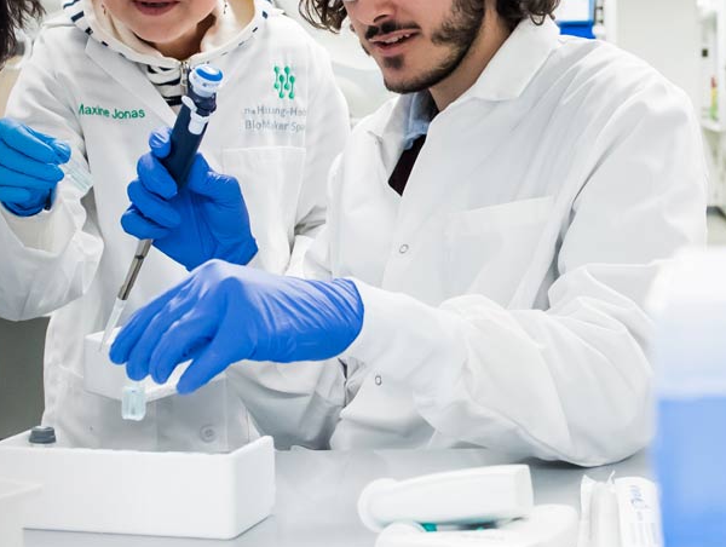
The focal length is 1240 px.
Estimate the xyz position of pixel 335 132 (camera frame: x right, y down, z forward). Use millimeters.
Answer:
(-53, -274, 2391)

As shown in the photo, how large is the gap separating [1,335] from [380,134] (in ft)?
6.01

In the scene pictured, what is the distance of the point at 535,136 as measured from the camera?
179 centimetres

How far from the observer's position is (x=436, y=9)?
1.80 metres

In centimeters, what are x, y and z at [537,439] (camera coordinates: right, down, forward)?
(21, 20, 148)

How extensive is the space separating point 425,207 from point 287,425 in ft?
1.48

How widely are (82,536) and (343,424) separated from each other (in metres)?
0.64

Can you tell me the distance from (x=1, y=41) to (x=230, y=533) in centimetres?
105

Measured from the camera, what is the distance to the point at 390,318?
141cm

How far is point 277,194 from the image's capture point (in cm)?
226

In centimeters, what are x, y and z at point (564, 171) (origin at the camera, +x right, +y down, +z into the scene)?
(28, -14, 174)

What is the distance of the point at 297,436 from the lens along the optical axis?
203 cm

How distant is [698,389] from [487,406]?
3.32 ft

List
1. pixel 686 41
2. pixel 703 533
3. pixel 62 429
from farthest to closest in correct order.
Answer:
pixel 686 41 → pixel 62 429 → pixel 703 533

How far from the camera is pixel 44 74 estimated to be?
7.41 ft

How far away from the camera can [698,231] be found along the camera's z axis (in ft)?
5.39

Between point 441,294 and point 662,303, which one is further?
point 441,294

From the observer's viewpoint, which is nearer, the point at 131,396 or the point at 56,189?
the point at 131,396

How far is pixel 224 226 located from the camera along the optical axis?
5.69 feet

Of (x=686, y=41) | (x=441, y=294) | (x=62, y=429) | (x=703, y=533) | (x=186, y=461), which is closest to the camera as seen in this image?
(x=703, y=533)

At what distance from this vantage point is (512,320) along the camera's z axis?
1.47 m

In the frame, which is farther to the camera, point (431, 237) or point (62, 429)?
point (431, 237)

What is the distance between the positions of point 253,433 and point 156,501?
0.85ft
